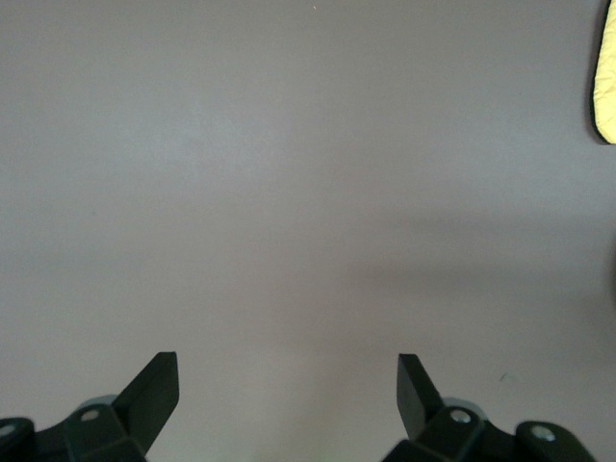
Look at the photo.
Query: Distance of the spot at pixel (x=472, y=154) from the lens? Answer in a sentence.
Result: The camera is separated from the spot at pixel (x=472, y=154) by 0.590 metres.
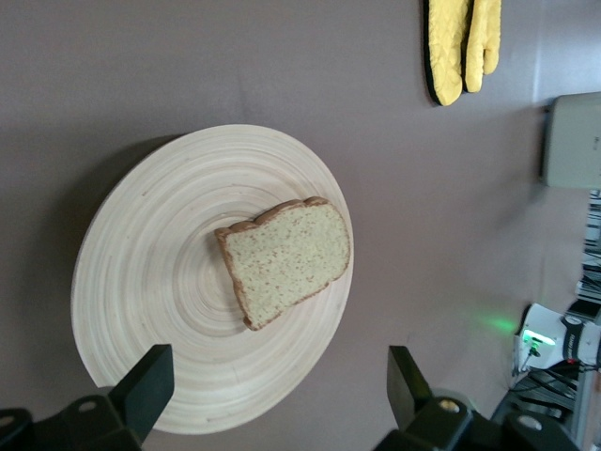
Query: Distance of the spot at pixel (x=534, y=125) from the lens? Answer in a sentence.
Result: The camera is separated from the spot at pixel (x=534, y=125) by 0.950 metres.
